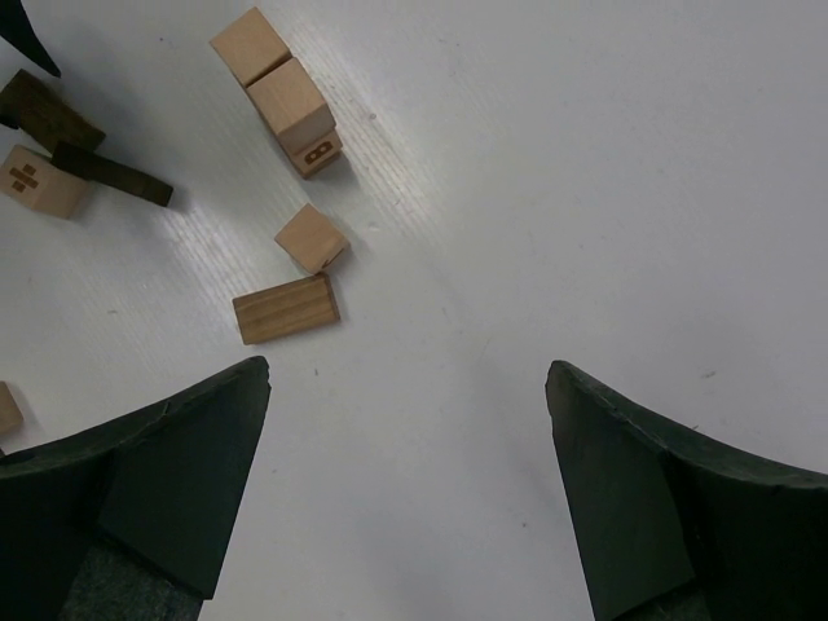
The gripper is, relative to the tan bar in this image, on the right.
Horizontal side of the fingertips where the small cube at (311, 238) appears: left
